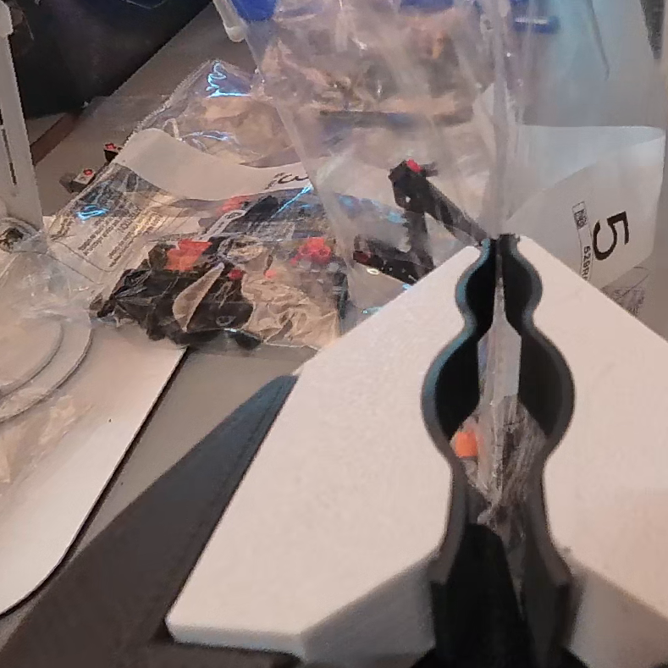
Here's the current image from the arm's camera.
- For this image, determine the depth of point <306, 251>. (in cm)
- 35.5 centimeters
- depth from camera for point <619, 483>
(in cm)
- 7.3 centimeters
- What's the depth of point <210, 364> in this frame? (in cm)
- 32.6 centimeters
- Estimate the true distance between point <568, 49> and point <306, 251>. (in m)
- 0.160 meters
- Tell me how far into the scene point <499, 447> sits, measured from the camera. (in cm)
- 19.1 centimeters
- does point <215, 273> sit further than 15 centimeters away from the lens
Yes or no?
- yes
